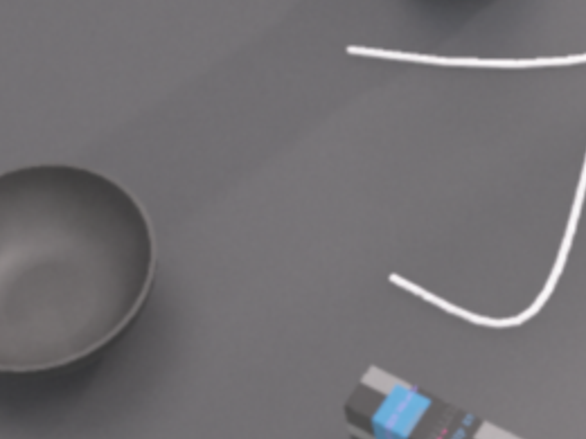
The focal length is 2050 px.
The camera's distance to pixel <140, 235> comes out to 117 cm.
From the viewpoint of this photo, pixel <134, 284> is 117 cm away.
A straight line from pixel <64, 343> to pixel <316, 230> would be 16 cm long.
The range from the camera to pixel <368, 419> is 103 cm.
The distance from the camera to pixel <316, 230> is 119 cm.
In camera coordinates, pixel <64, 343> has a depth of 116 cm.
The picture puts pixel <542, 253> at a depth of 116 cm.
